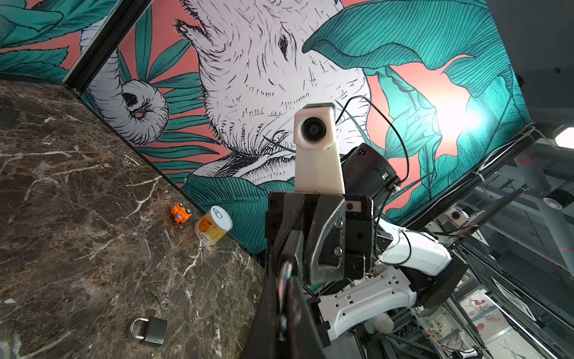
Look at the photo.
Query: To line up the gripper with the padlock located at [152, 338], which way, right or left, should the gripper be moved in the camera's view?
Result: left
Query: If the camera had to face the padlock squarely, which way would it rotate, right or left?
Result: left
